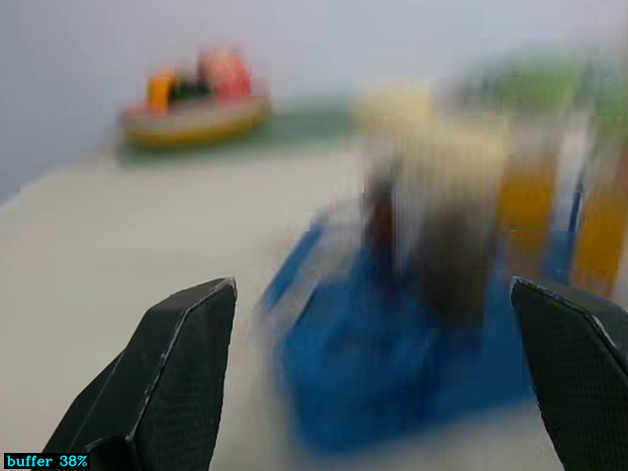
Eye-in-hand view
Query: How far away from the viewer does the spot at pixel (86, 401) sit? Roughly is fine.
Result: 6 cm
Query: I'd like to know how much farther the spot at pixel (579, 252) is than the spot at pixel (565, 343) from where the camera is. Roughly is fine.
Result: 12 cm
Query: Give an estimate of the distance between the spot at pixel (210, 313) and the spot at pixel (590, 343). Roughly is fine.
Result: 6 cm
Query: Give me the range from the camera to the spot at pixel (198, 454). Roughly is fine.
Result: 7 cm
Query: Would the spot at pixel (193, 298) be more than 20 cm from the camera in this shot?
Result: nope
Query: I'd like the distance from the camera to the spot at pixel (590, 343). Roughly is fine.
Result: 7 cm
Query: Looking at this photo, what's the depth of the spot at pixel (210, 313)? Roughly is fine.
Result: 9 cm
